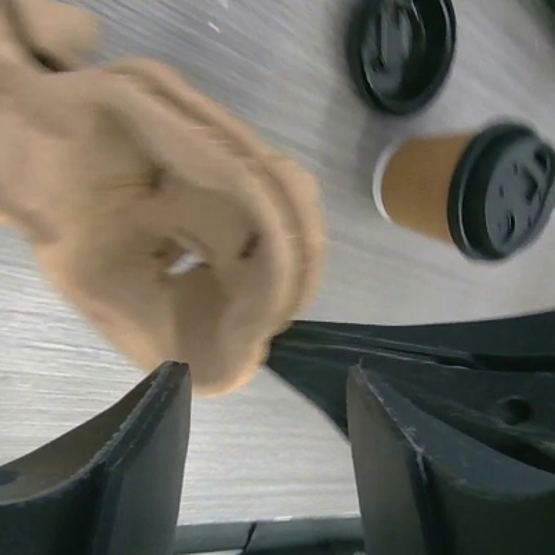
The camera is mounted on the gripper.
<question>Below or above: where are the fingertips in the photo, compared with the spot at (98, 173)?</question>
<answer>below</answer>
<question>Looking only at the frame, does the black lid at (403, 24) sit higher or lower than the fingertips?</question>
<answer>higher</answer>
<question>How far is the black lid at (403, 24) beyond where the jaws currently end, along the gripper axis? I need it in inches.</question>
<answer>11.5 inches</answer>
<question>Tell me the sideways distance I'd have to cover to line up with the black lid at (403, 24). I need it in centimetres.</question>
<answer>8.9 centimetres right</answer>
